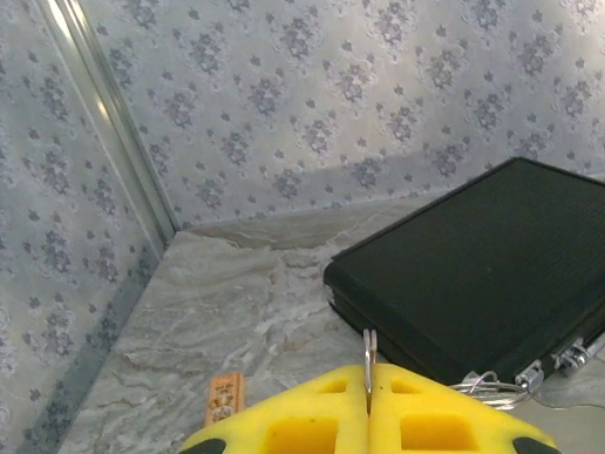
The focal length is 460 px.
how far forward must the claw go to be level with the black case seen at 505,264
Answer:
11.0 inches
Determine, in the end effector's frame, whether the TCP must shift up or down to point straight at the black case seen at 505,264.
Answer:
Down
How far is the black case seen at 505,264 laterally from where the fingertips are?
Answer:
Right by 4.9 inches
